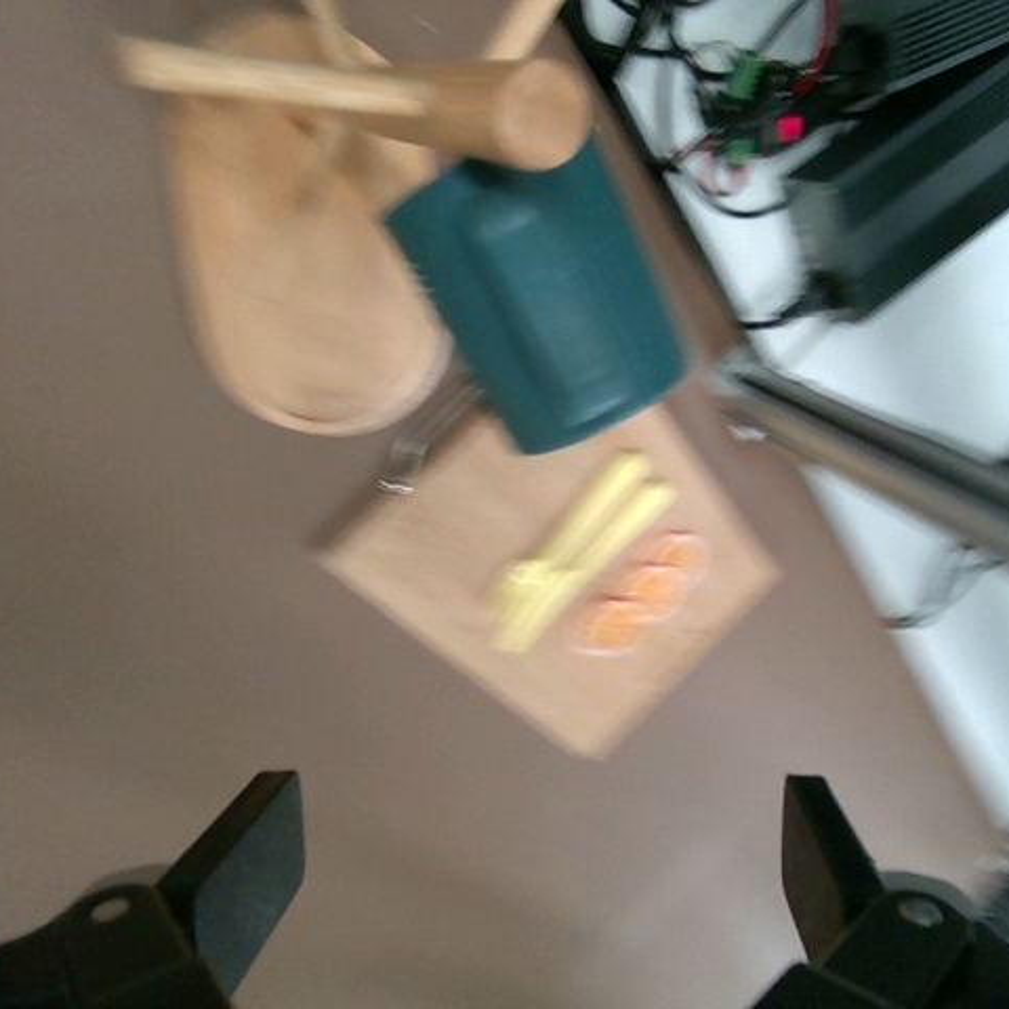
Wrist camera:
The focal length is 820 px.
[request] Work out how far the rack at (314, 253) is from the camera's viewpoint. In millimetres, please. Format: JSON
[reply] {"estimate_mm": 445}
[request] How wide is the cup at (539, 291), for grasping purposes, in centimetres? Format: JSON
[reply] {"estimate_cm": 5.9}
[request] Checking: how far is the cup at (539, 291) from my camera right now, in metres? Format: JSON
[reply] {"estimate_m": 0.220}
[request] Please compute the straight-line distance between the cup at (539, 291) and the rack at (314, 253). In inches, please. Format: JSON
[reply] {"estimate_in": 10.9}
